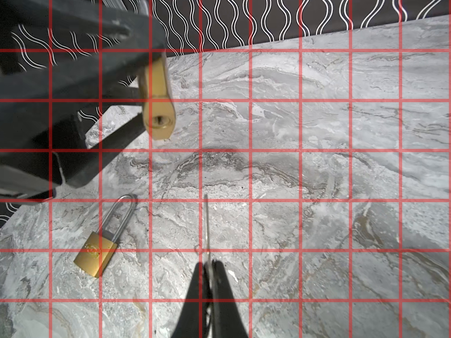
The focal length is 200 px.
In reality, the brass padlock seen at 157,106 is 15 mm wide.
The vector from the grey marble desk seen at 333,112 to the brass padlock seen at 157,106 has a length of 286 mm.
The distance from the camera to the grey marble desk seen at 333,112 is 287 mm.
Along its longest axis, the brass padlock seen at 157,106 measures 42 mm.
